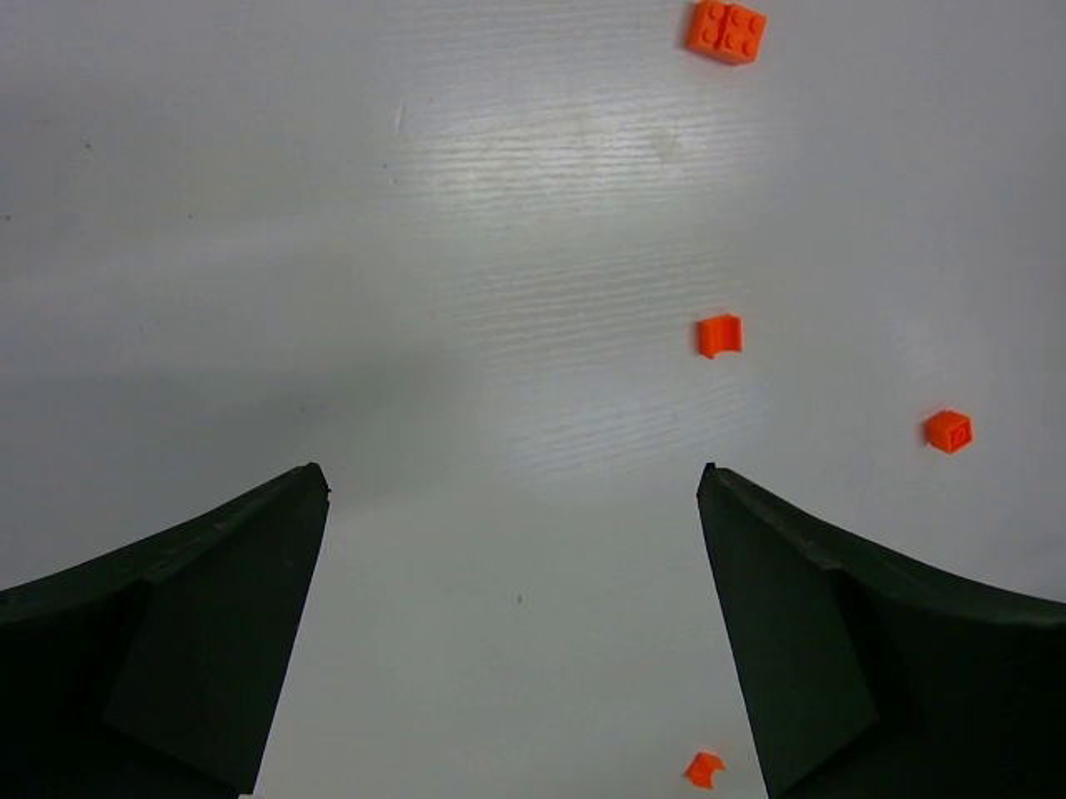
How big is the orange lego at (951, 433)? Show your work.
Physical size ≈ 2.2 cm
Opposite edges: (938, 412), (960, 448)
Apparent size = sqrt((960 - 938)^2 + (448 - 412)^2) = 42 px
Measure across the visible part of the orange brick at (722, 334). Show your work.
Physical size ≈ 2.0 cm
Opposite edges: (698, 341), (741, 330)
Apparent size = sqrt((741 - 698)^2 + (341 - 330)^2) = 44 px
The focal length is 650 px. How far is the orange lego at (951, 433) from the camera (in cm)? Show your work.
Depth = focal length * physical size / apparent size = 650 * 2.2 / 42 = 34.0 cm
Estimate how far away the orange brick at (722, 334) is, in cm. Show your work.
Depth = focal length * physical size / apparent size = 650 * 2.0 / 44 = 29.5 cm
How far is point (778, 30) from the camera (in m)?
0.255
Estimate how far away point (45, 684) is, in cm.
6.6
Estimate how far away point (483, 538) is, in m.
0.285
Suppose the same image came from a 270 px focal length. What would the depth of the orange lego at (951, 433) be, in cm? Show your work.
Depth = focal length * physical size / apparent size = 270 * 2.2 / 42 = 14.1 cm
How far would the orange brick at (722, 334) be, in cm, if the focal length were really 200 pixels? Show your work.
Depth = focal length * physical size / apparent size = 200 * 2.0 / 44 = 9.1 cm
